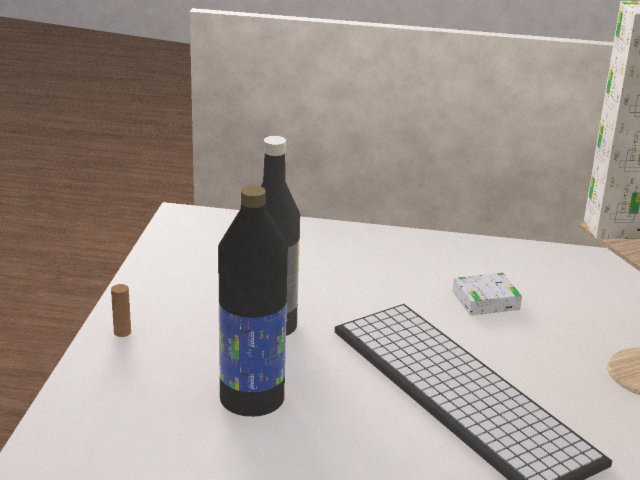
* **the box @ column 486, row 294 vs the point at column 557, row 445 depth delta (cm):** 30
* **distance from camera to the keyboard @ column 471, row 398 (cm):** 147
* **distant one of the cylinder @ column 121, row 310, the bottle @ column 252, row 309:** cylinder
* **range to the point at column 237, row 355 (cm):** 141
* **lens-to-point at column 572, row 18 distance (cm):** 492
